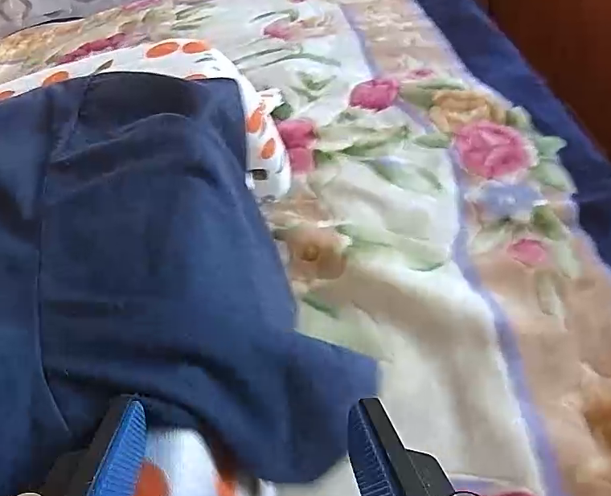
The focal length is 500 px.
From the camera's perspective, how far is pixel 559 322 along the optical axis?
1.339 ft

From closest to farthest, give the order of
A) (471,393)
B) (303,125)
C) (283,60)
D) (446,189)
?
(471,393), (446,189), (303,125), (283,60)

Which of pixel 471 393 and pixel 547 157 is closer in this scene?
pixel 471 393

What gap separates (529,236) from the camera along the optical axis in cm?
48.3

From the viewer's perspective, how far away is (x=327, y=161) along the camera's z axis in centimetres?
59.2

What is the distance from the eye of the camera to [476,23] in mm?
875

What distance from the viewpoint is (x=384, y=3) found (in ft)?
3.240

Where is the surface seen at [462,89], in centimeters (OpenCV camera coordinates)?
(23.2, -23.1, 68.8)

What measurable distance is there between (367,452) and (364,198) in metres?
0.456

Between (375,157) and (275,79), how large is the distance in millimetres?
261

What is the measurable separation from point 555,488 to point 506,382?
0.313 ft

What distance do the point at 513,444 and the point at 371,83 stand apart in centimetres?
55.6

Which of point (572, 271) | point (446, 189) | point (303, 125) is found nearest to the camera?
point (572, 271)

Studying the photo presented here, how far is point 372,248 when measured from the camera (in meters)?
0.482

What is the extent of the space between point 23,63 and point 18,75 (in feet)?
0.222

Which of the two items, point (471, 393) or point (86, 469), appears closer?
point (86, 469)

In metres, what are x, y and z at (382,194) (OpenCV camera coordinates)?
(0.084, -0.059, 0.545)

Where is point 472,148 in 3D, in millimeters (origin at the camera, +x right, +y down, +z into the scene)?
(207, -124, 593)

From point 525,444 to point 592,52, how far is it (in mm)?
1217

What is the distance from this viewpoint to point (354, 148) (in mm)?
608

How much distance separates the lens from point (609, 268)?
1.449ft

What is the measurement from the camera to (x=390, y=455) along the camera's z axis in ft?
0.289
